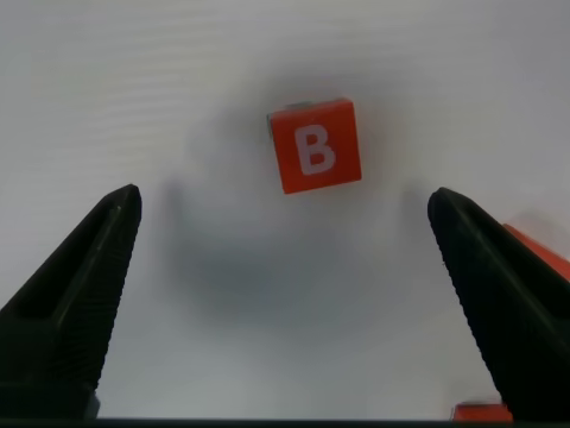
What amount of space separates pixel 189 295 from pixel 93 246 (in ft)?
0.310

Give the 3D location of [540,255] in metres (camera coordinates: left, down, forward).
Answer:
(-0.104, 0.017, 0.165)

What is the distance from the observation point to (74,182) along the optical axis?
0.156m

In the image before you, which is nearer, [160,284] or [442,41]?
[442,41]

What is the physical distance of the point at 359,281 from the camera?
0.182 m

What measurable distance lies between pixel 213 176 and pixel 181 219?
0.024 meters

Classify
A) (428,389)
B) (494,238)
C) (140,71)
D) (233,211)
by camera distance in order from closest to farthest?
(494,238) → (140,71) → (233,211) → (428,389)

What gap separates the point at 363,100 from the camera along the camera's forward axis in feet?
0.497

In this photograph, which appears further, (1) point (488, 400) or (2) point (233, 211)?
(1) point (488, 400)

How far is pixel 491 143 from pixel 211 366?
6.51 inches

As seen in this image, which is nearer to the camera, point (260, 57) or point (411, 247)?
point (260, 57)

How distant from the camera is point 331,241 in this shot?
17.3 cm

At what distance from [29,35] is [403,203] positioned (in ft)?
0.532

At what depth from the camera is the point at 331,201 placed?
0.166 metres

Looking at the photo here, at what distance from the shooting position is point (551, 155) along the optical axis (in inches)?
6.47

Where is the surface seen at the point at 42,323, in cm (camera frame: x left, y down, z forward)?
(4.6, 2.1, 6.9)

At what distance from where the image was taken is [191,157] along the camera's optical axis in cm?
15.5

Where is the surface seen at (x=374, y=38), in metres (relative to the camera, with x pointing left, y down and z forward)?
(-0.033, -0.064, 0.143)

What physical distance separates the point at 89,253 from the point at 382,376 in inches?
6.67

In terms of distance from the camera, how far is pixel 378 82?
149mm

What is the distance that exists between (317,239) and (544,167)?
0.097 m

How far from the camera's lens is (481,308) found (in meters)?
0.097

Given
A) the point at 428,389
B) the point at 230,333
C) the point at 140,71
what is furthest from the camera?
the point at 428,389
